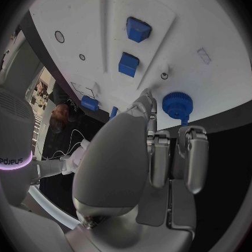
Which is further off, the spot at (142, 41) or the spot at (194, 110)?
The spot at (194, 110).
Which is further off, the gear at (176, 105) or the spot at (104, 87)?
The spot at (104, 87).
Which is further off, the spot at (141, 63) or the spot at (106, 100)?
The spot at (106, 100).
Which is further off, the spot at (179, 103) or the spot at (162, 73)?
The spot at (179, 103).
Report the point-to-point distance between the gear at (176, 105) and the spot at (104, 87).
Roughly 6 inches.
